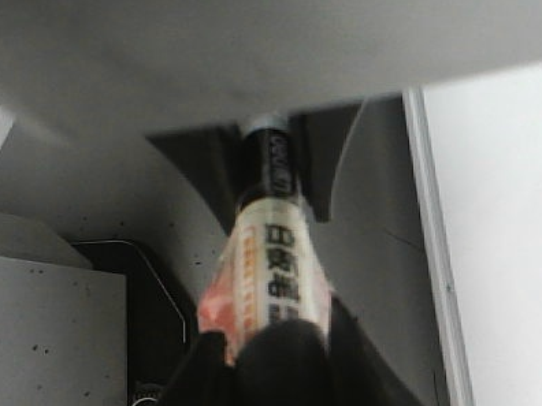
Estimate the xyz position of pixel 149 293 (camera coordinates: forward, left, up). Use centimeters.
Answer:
(100.8, 18.1, -13.5)

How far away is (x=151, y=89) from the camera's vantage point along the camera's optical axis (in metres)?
0.073

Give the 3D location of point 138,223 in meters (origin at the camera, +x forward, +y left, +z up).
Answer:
(1.195, 0.234, -0.036)

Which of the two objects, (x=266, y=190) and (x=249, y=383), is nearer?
(x=249, y=383)

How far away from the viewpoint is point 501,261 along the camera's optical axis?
0.415 meters

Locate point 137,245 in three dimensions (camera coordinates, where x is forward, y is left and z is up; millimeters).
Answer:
(1127, 223, -71)

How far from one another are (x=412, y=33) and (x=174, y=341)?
3.236 ft

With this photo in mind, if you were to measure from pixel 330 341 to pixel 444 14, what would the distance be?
0.058 m

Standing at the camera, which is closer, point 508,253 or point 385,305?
point 508,253

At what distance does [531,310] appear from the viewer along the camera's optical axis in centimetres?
39.5

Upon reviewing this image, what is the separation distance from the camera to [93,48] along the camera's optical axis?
65 millimetres

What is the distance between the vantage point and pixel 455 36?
0.235 ft

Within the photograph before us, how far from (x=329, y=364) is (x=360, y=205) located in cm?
113.9

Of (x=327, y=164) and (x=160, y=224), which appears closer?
(x=327, y=164)

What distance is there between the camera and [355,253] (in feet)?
3.943

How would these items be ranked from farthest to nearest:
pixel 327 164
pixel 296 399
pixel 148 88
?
pixel 327 164
pixel 296 399
pixel 148 88

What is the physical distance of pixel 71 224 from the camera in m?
1.185

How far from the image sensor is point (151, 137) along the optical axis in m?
0.152

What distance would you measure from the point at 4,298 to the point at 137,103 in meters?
0.612

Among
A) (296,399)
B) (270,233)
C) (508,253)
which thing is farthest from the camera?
(508,253)

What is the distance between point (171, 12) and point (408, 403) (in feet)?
0.185

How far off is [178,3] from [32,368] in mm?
669

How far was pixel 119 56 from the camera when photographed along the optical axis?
67 millimetres
